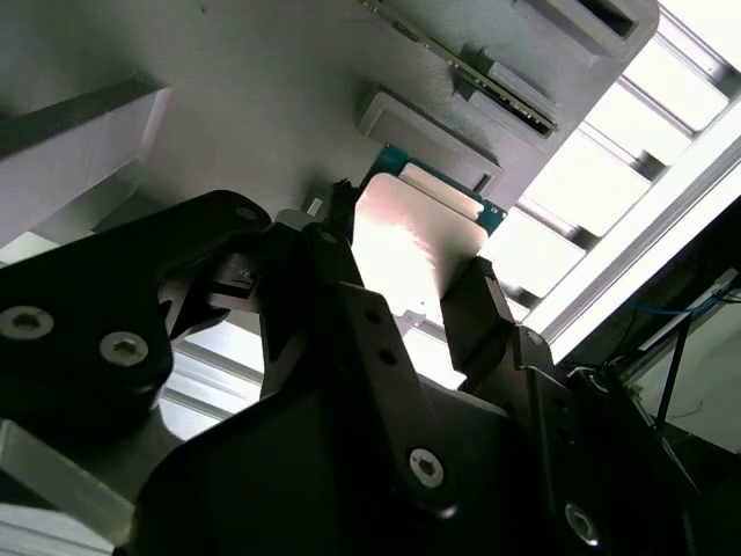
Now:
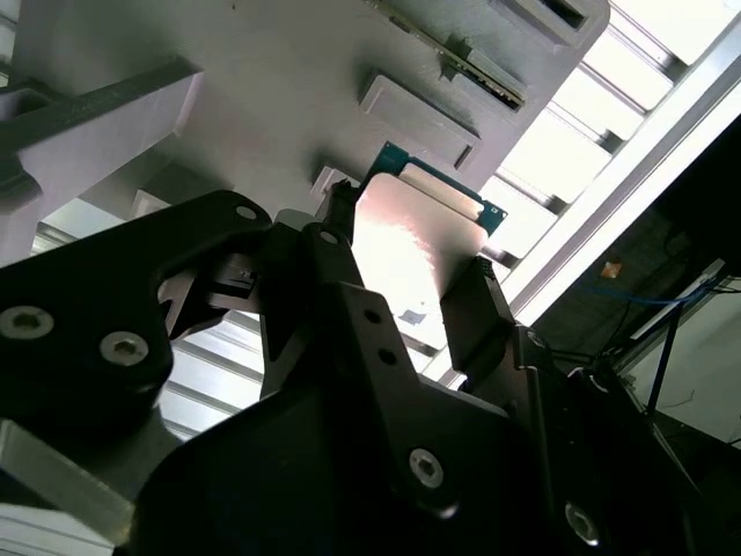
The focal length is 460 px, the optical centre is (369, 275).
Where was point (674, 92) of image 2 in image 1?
[728, 110]
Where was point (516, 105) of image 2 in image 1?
[546, 130]
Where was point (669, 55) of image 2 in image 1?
[724, 66]
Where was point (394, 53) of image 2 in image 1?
[398, 66]
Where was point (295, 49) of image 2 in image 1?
[280, 60]
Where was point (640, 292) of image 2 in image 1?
[648, 300]
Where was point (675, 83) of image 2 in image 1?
[731, 101]
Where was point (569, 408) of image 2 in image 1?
on the gripper
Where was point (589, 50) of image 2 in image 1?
[632, 62]
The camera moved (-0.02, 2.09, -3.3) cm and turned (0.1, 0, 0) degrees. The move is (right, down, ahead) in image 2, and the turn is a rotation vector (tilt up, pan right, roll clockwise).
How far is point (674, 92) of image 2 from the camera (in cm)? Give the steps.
Match in image 1: (728, 110)
Lens distortion: small
Without the rotation = (728, 110) rotated by (-0.1, 0, 0) degrees = (728, 111)
Parallax in x = 728 - 674 = 54 px
Pixels from centre = 728 - 369 = 359 px
Depth = (focal length * move right - pixels from centre * move ahead) / parallax = (460 * (-0.02) - 359 * (-3.3)) / 54 = (-9.2 - (-1184.7)) / 54 = 1175.5 / 54 = 21.8 cm
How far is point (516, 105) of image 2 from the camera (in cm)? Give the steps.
Match in image 1: (546, 130)
Lens distortion: small
Without the rotation = (546, 130) rotated by (-0.1, 0, 0) degrees = (546, 131)
Parallax in x = 546 - 516 = 30 px
Pixels from centre = 546 - 369 = 177 px
Depth = (focal length * move right - pixels from centre * move ahead) / parallax = (460 * (-0.02) - 177 * (-3.3)) / 30 = (-9.2 - (-584.1)) / 30 = 574.9 / 30 = 19.2 cm
